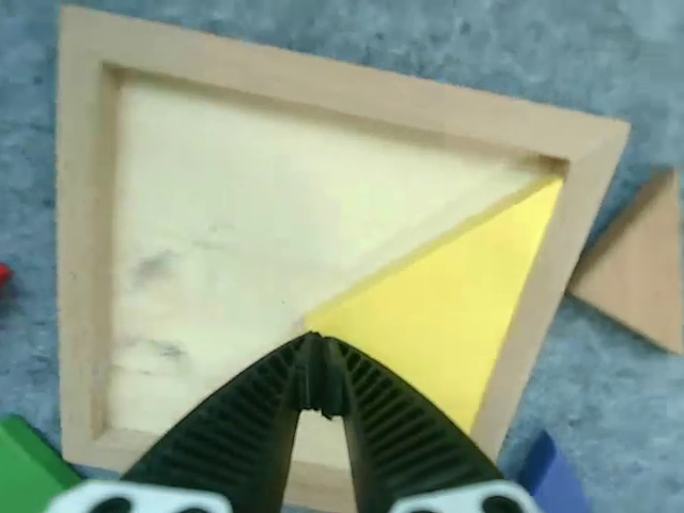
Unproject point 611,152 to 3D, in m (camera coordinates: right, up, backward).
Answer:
(0.054, 0.022, -0.102)

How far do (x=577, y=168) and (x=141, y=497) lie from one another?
0.101 meters

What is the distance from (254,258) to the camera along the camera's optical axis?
0.121 m

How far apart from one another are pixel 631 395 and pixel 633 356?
0.013 metres

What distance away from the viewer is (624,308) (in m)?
0.113

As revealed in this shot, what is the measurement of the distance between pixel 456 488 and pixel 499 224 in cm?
5.6

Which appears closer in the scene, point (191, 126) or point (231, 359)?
point (191, 126)

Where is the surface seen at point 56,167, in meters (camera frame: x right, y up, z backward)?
(-0.074, 0.022, -0.119)

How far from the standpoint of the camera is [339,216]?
0.116 meters

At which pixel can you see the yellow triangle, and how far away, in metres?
(449,322), 0.116 metres

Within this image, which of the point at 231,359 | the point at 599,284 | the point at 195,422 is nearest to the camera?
the point at 195,422

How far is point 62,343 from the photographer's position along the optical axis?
0.127m

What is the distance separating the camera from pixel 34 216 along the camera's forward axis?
0.407ft

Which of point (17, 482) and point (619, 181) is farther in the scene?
point (17, 482)

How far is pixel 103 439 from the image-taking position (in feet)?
0.454

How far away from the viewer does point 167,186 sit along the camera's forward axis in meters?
0.117

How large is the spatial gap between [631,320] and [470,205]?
0.046 m

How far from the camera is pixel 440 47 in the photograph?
105 mm
